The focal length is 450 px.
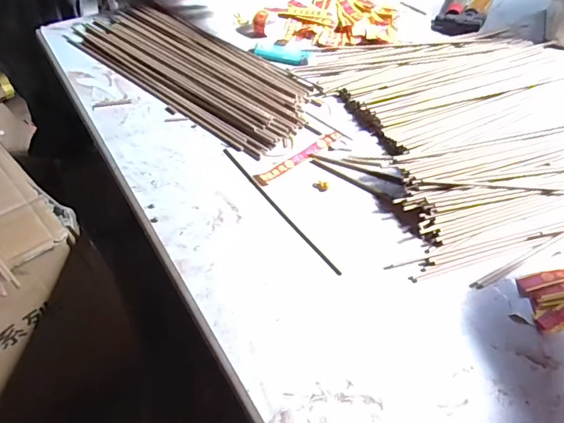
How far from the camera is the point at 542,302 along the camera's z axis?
41.1 cm

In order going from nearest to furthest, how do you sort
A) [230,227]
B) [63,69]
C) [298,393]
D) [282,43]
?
[298,393] → [230,227] → [63,69] → [282,43]

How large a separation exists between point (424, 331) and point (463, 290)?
60mm

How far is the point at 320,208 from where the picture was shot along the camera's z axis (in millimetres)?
470

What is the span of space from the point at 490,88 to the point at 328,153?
0.819ft

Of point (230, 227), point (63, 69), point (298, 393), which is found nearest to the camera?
point (298, 393)

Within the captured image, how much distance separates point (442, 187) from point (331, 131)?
146 mm

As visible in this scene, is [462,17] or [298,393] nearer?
[298,393]

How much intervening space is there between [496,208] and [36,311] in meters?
0.52

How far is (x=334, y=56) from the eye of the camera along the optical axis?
2.098 ft

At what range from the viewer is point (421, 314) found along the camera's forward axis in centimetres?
40.6

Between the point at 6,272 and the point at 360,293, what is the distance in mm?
340

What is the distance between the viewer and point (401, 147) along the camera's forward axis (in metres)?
0.51

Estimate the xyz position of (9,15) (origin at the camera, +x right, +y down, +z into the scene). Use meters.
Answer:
(-0.433, -0.311, 0.717)

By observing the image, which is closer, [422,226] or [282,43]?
[422,226]

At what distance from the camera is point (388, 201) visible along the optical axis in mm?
479

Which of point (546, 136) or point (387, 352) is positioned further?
point (546, 136)

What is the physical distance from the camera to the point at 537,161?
50.9cm

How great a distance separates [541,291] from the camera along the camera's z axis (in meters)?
0.42

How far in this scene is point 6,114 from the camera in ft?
3.62

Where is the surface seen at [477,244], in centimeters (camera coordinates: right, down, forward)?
(19.3, 3.2, 44.5)

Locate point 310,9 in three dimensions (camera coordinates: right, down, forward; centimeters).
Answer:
(4.4, -31.1, 69.4)

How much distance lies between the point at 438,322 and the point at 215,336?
197 millimetres
